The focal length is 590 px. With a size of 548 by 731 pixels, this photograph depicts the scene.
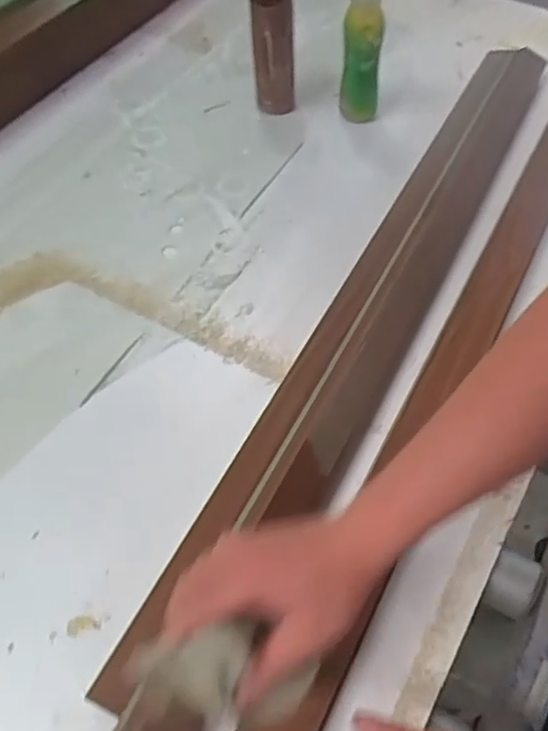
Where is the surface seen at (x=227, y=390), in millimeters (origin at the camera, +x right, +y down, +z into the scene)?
(-52, 30, 667)

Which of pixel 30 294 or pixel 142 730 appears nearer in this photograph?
pixel 142 730

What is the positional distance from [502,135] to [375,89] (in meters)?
0.195

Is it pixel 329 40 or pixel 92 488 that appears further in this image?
pixel 329 40

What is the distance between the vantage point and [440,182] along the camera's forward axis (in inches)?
30.13

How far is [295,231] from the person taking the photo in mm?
787

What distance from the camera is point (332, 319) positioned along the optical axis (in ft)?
2.132

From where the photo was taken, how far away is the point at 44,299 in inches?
29.04

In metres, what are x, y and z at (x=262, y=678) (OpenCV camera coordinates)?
(-0.007, 0.188, 0.344)

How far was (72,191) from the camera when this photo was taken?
888 mm

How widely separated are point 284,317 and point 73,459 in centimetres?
28.5

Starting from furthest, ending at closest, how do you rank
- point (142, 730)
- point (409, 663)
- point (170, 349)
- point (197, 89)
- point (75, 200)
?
point (197, 89) > point (75, 200) > point (170, 349) > point (409, 663) > point (142, 730)

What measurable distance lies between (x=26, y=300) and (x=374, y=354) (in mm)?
424

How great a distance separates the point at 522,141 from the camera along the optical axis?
0.837 meters

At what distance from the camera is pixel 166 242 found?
31.53 inches

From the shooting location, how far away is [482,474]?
0.353 metres

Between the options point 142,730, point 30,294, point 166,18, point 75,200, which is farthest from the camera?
point 166,18

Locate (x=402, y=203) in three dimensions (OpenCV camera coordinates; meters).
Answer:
(0.164, -0.203, 0.749)

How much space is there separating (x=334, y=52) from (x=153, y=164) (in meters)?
0.547

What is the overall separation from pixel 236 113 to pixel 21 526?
666 millimetres

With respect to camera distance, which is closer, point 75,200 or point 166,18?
point 75,200

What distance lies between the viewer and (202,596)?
370mm

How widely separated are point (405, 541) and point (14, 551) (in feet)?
1.297
